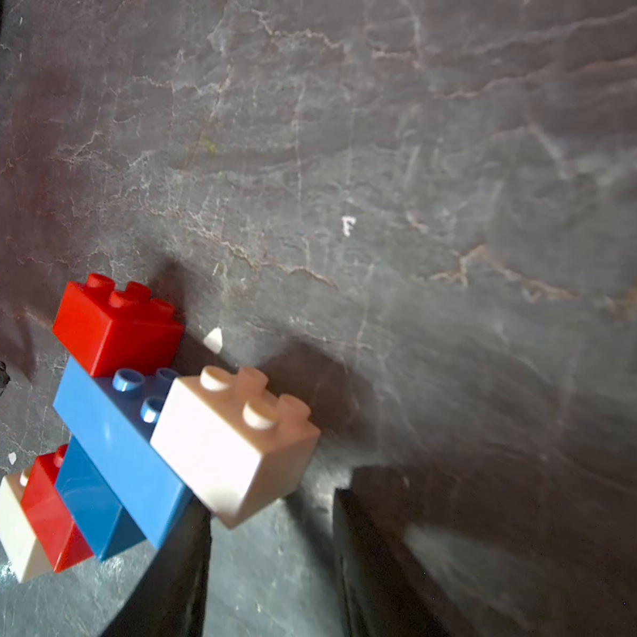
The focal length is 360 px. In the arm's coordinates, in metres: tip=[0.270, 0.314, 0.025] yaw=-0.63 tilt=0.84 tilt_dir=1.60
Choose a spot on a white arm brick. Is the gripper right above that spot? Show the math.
White arm brick: pixel (231, 441)
Going straight down, the gripper lands at: (294, 502)
Offset right in the picture ≈ 0.003 m
Offset up in the picture ≈ 0.021 m
Picture right, in the arm's axes = (cos(yaw), sin(yaw)) = (cos(-0.63), sin(-0.63)) = (0.808, -0.589)
Picture up, in the arm's axes = (-sin(yaw), cos(yaw)) = (0.589, 0.808)
Move = offset right · picture right + offset up · picture up = 0.003 · (0.808, -0.589) + 0.021 · (0.589, 0.808) = (0.015, 0.015) m
Target = tip + move = (0.270, 0.314) + (0.015, 0.015) = (0.285, 0.329) m
Length of the move = √(0.015² + 0.015²) = 0.021 m
Lined up (within 0.02 m)? 0.021 ≥ 0.02, so no
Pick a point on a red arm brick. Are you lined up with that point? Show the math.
Red arm brick: pixel (116, 330)
Going straight down, the gripper lands at: (294, 502)
Offset right in the picture ≈ -0.046 m
Offset up in the picture ≈ 0.048 m
Picture right, in the arm's axes = (cos(yaw), sin(yaw)) = (cos(-0.63), sin(-0.63)) = (0.808, -0.589)
Picture up, in the arm's axes = (-sin(yaw), cos(yaw)) = (0.589, 0.808)
Move = offset right · picture right + offset up · picture up = -0.046 · (0.808, -0.589) + 0.048 · (0.589, 0.808) = (-0.009, 0.066) m
Target = tip + move = (0.270, 0.314) + (-0.009, 0.066) = (0.261, 0.380) m
Length of the move = √((-0.009)² + 0.066²) = 0.067 m
Lined up (within 0.02 m)? 0.067 ≥ 0.02, so no
